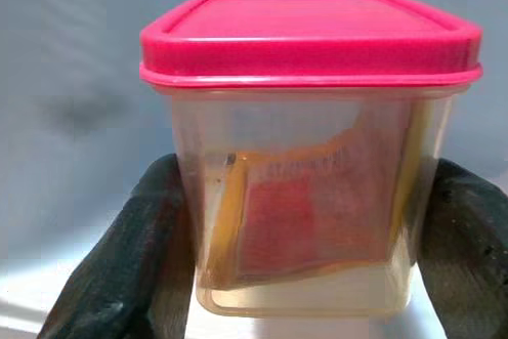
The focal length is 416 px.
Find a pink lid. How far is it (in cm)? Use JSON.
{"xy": [312, 33], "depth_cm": 6.8}
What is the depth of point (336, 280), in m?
0.094
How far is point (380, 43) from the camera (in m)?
0.062
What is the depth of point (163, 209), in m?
0.072
